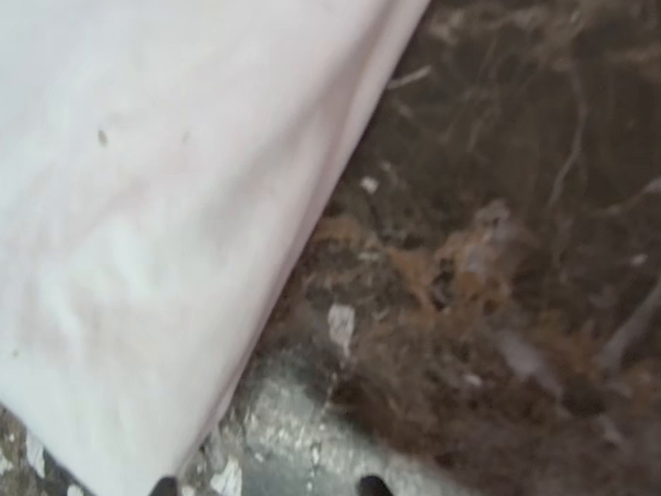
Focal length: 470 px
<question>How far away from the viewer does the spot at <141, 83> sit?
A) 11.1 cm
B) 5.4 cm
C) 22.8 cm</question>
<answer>A</answer>
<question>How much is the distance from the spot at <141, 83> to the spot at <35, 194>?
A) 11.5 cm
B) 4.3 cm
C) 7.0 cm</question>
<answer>B</answer>
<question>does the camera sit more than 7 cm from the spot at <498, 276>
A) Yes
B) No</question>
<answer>A</answer>
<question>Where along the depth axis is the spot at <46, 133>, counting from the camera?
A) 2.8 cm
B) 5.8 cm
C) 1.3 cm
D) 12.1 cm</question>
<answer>D</answer>
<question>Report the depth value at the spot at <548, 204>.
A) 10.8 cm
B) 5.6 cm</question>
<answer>A</answer>
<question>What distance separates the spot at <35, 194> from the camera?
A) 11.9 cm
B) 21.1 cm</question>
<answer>A</answer>
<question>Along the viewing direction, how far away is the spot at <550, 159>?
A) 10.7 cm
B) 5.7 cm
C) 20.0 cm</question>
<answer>A</answer>
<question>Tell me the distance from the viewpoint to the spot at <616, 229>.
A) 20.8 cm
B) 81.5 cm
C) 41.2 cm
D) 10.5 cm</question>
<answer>D</answer>
